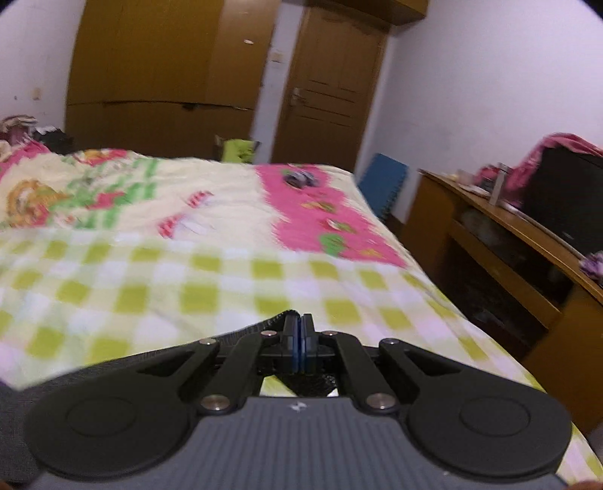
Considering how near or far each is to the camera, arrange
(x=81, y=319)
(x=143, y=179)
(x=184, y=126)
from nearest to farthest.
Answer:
(x=81, y=319), (x=143, y=179), (x=184, y=126)

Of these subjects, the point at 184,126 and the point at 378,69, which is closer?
the point at 184,126

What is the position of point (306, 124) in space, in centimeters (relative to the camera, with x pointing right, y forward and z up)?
(7.8, 250.9, 124.1)

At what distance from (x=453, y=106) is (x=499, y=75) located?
45.6cm

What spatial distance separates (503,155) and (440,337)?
4.506 ft

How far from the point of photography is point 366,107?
2523 mm

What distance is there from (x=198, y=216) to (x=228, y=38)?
69.91 inches

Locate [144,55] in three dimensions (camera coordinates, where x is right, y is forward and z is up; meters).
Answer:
(-1.144, 1.457, 1.470)

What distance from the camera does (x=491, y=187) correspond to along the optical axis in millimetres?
1005

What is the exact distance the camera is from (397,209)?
86.51 inches

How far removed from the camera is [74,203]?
548mm

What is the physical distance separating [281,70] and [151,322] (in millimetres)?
2586

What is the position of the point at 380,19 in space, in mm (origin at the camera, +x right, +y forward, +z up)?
(837, 2034, 2395)

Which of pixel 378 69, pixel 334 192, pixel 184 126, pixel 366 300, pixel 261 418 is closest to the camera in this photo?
pixel 261 418

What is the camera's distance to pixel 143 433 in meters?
0.041

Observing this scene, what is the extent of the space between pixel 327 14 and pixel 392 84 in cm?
96.7

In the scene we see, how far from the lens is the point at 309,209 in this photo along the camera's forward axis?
0.798m

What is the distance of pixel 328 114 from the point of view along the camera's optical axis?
2496 mm

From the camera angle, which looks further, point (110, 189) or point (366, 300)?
point (110, 189)

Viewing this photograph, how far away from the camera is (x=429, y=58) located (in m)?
1.717

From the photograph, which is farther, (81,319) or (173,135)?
(173,135)

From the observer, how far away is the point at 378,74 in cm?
235.2

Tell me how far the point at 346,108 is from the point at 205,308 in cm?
267.8
